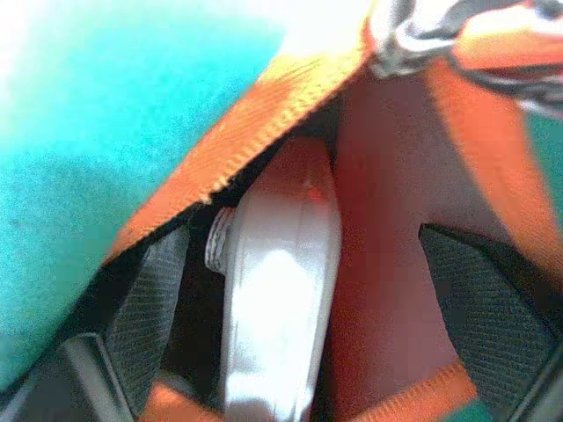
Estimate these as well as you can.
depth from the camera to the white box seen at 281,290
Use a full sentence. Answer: As far as I can tell, the white box seen at 281,290 is 8.1 cm from the camera.
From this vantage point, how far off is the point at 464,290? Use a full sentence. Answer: In this image, the depth of the point at 464,290 is roughly 7.7 cm.
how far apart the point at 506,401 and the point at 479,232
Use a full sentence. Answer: From the point at 506,401 to the point at 479,232 it is 3.6 cm.
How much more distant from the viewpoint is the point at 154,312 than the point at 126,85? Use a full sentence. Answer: The range offset of the point at 154,312 beyond the point at 126,85 is 2.3 cm.
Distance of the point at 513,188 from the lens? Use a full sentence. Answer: The distance between the lens and the point at 513,188 is 6.8 cm.
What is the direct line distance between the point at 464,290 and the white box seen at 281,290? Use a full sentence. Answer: The point at 464,290 and the white box seen at 281,290 sit about 4.1 cm from each other.
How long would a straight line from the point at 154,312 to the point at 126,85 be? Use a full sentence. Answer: The real-world distance between the point at 154,312 and the point at 126,85 is approximately 4.7 cm.
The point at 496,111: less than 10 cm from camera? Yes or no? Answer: yes
